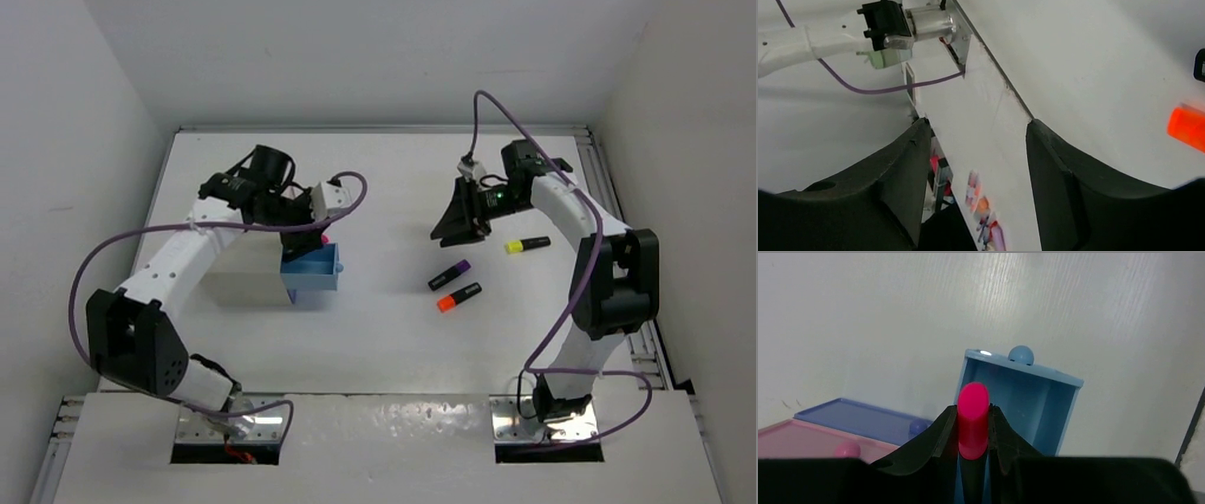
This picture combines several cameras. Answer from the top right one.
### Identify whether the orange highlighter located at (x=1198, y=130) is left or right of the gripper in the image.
right

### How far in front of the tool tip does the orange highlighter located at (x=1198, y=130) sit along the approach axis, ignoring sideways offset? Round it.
4 centimetres

